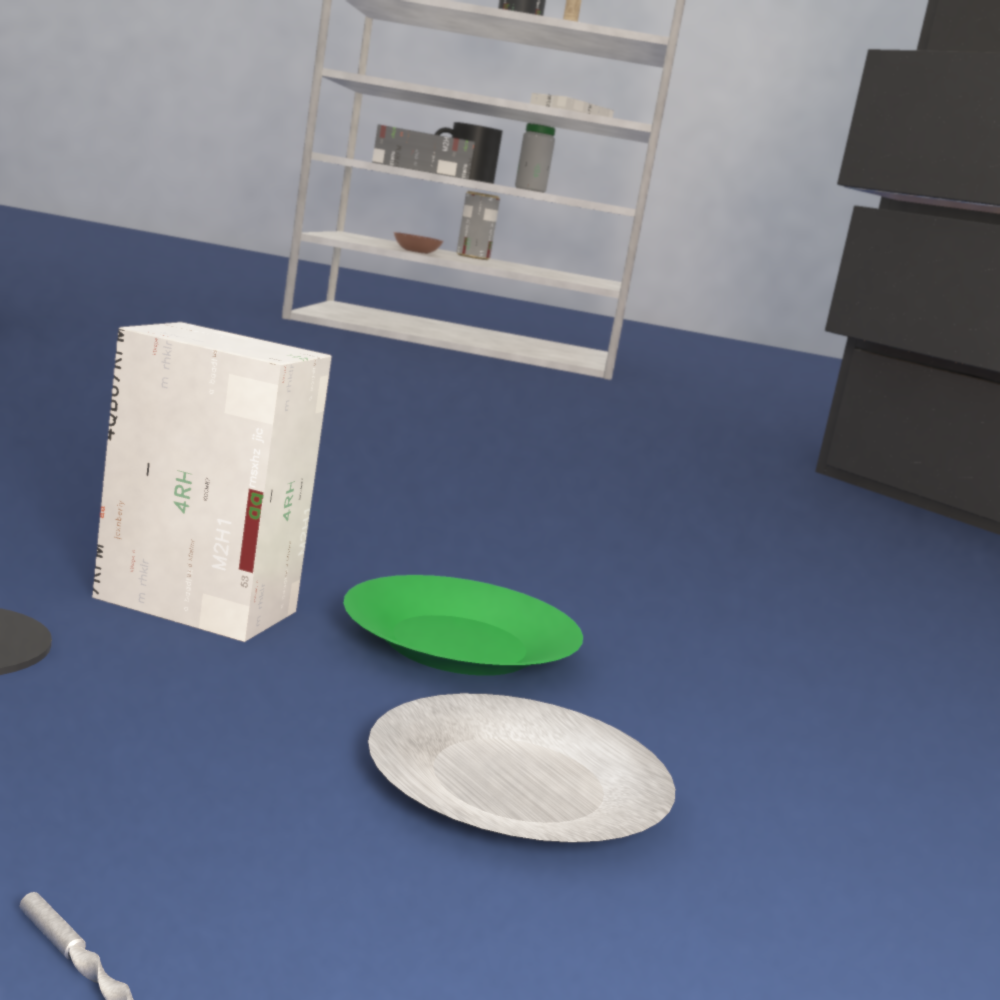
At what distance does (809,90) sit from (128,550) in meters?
3.001

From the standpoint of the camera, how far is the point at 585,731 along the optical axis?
649mm

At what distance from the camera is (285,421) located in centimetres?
70.0

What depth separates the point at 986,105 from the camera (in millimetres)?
1281

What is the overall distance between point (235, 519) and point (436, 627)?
15.5 cm

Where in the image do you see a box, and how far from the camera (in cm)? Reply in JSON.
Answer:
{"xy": [209, 477], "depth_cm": 70.4}

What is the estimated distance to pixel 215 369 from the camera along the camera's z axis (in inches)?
27.17

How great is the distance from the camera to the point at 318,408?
739 mm

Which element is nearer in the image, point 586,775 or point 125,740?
point 125,740

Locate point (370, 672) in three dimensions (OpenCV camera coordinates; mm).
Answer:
(-75, 99, 707)

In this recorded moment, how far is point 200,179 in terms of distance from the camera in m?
3.535

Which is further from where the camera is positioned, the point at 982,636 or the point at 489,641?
the point at 982,636

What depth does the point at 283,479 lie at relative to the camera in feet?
2.348

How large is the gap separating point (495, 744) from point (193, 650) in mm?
186

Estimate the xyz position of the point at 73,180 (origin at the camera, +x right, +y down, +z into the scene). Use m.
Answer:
(-1.244, -0.932, 3.576)

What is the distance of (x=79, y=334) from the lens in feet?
5.425

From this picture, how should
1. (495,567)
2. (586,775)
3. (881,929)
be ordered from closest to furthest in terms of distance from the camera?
1. (881,929)
2. (586,775)
3. (495,567)

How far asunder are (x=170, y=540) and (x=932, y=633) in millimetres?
603
